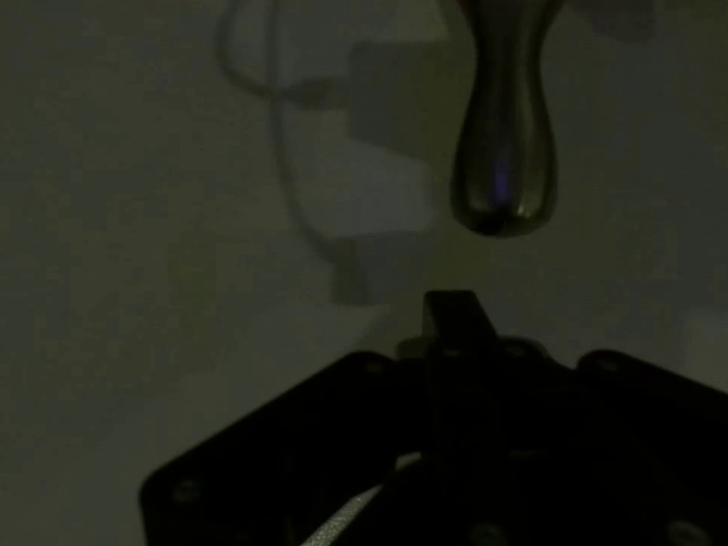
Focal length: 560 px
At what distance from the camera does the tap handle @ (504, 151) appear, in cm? 14.8
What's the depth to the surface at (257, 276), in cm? 26.6
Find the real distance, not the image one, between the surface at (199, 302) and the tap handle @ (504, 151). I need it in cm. 17.4
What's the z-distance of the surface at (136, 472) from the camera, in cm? 27.1
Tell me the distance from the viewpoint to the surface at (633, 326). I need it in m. 0.257
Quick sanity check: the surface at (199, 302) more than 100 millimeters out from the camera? Yes.
